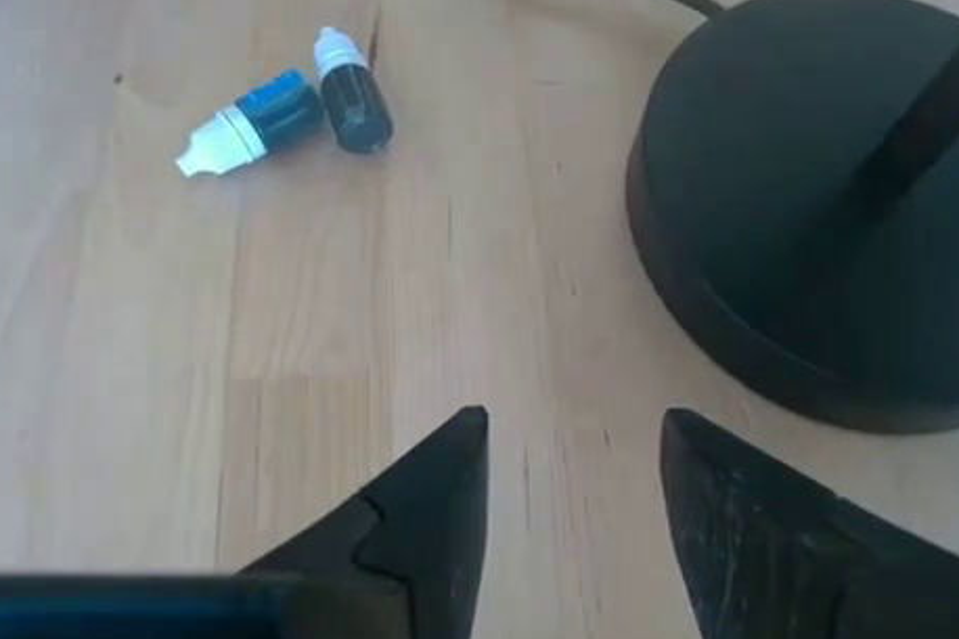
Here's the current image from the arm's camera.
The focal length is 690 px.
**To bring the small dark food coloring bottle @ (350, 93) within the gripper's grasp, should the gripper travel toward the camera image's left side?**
yes

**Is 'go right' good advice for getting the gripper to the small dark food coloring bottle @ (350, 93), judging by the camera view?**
no

